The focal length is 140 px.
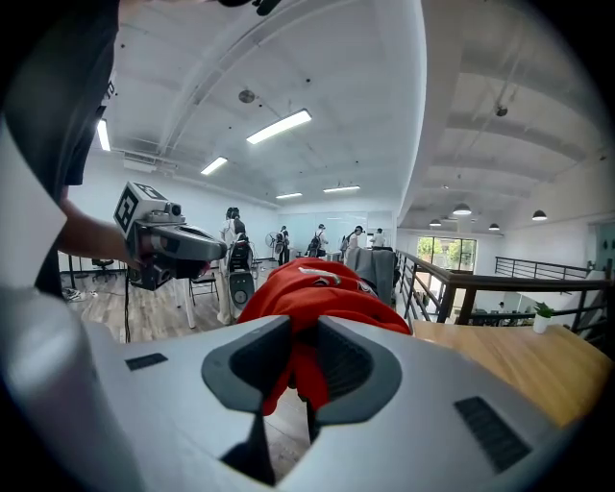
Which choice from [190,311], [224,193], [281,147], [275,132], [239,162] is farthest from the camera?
[224,193]

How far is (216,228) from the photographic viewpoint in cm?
474.9

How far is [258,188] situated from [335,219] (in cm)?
355.5

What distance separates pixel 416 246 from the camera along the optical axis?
540.3 cm

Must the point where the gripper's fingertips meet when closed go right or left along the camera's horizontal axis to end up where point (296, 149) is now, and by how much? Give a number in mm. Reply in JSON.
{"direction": "left", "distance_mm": 273}

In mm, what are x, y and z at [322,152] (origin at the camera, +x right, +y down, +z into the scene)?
(451, -2645, 3696)

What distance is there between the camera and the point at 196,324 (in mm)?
1495

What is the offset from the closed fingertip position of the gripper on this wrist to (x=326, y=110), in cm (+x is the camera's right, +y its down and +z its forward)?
(38.9, -265.4, 209.4)

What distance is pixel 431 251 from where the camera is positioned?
17.255 ft

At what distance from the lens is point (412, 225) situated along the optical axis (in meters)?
5.259

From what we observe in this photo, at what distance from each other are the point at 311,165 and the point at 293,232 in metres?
2.788

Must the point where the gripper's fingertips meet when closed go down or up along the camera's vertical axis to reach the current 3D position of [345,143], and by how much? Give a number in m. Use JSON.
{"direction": "up", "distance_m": 2.656}

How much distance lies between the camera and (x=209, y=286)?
2.837 m

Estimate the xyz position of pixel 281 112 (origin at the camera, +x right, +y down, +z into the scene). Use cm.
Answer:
(-50.4, -264.0, 227.5)

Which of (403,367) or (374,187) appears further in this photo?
(374,187)

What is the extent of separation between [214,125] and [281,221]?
175.59 inches

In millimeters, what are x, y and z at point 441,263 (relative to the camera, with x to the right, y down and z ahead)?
(6050, 817, 5108)

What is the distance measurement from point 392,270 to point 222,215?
5.613 metres

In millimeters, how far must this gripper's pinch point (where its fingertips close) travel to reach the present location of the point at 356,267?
1076

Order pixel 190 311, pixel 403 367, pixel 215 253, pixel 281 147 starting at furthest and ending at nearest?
pixel 281 147
pixel 190 311
pixel 215 253
pixel 403 367

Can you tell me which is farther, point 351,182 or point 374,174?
point 351,182

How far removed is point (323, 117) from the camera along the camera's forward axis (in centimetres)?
239.3

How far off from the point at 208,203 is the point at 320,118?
450.3 centimetres

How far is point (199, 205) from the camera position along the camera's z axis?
4.298 meters

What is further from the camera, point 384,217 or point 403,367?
point 384,217

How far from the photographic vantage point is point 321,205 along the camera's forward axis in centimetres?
575.7

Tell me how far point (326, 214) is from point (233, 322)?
4895 millimetres
